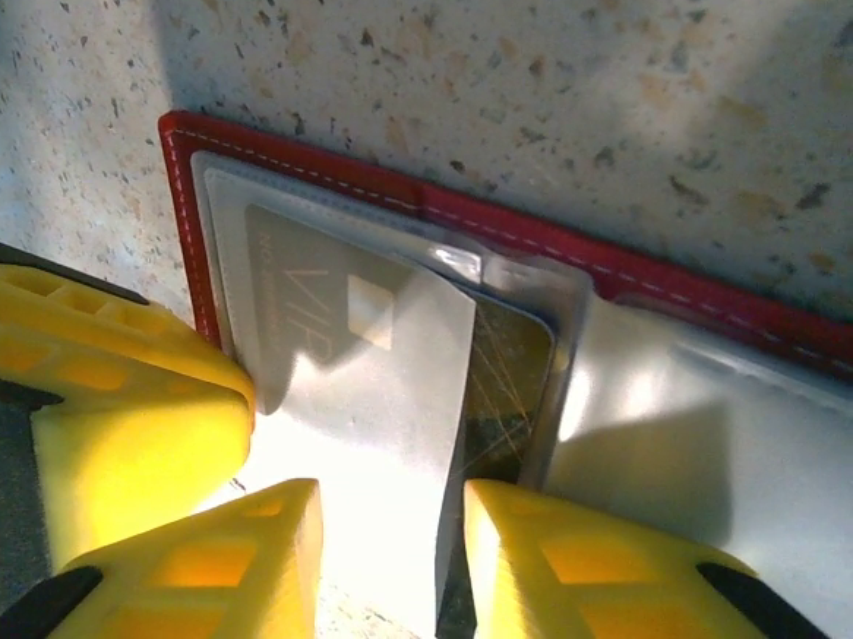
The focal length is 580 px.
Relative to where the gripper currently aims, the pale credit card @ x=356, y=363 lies 0.01m to the left and 0.02m up.
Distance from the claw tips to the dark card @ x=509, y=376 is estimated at 0.03m.
